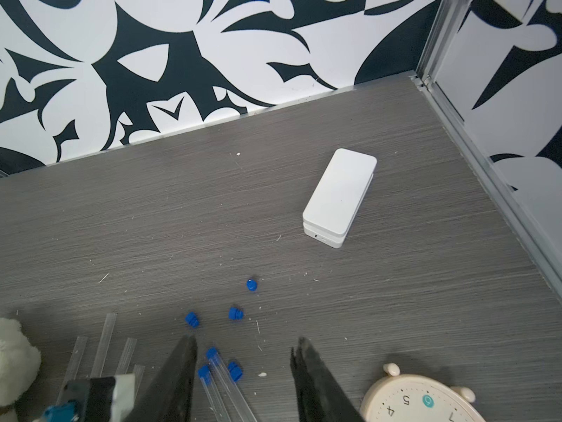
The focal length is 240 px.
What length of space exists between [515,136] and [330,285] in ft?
1.230

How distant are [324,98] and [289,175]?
22.3 cm

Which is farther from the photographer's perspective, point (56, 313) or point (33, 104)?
point (33, 104)

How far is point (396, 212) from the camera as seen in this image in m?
0.416

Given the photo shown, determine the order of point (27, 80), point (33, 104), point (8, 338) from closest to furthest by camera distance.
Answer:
point (8, 338) < point (27, 80) < point (33, 104)

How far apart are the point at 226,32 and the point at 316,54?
0.642 feet

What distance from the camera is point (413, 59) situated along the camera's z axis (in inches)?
22.62

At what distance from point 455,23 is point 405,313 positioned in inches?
20.17

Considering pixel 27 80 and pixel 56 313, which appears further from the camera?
pixel 27 80

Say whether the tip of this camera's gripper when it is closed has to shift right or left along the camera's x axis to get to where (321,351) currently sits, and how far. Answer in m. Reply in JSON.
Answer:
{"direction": "right", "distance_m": 0.065}

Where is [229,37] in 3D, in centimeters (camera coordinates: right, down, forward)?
(-10.7, -32.6, 47.0)

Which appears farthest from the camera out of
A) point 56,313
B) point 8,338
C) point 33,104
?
point 33,104

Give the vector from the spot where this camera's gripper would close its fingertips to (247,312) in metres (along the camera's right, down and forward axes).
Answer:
(-0.043, 0.096, 0.272)

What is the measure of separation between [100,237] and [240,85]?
0.450 m

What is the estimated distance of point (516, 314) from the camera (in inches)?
13.13

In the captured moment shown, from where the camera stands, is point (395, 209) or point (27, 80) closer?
point (395, 209)

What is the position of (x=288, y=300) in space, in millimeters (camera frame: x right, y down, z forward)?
(8, 129, 367)

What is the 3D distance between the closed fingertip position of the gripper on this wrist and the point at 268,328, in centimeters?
28.1

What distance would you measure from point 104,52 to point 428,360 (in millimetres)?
734

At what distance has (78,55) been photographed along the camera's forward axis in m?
0.437

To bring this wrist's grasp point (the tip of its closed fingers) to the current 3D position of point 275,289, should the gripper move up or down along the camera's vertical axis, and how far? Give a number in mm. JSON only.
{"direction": "down", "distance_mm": 66}

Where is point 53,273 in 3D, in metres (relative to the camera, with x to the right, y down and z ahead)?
(-0.485, 0.123, 0.443)

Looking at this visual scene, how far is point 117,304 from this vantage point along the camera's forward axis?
39.5 cm

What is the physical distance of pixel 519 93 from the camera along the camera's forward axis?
1.361ft

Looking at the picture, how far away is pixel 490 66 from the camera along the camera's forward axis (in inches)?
17.74

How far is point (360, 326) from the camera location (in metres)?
0.341

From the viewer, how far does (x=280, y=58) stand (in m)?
0.519
